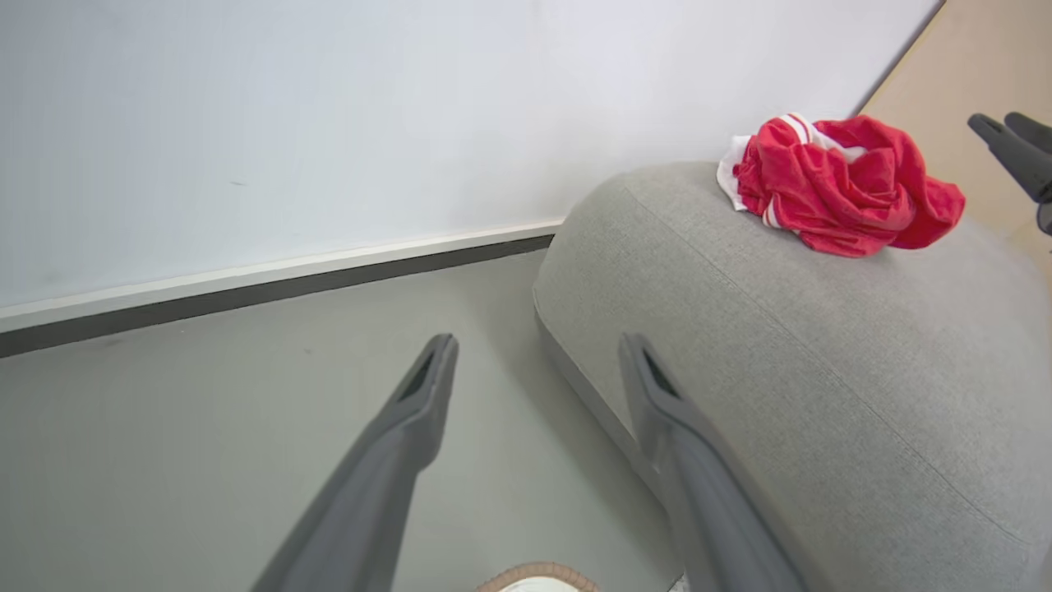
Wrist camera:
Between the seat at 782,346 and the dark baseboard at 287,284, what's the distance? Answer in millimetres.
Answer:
Just about 643 millimetres.
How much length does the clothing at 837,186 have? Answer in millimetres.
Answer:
Around 218 millimetres long.
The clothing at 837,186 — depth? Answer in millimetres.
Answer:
400 millimetres, roughly.
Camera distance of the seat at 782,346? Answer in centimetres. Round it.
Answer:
Its depth is about 36 centimetres.
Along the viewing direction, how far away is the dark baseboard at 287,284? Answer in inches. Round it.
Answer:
Around 23 inches.
